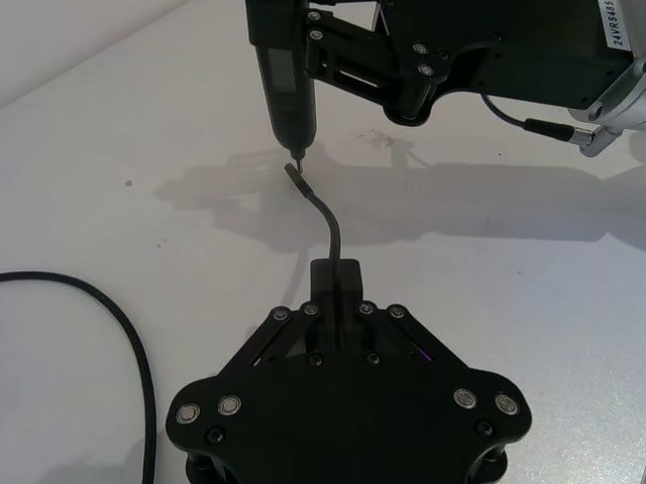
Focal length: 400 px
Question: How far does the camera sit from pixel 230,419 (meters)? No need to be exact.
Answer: ~0.09 m.

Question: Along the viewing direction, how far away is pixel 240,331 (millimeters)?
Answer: ~208 mm.

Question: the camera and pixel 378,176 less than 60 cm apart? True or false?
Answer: True.

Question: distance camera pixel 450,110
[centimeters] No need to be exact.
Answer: ~31 cm.

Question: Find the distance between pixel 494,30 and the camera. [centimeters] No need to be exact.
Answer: ~14 cm.

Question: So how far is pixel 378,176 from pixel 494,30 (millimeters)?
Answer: ~133 mm.

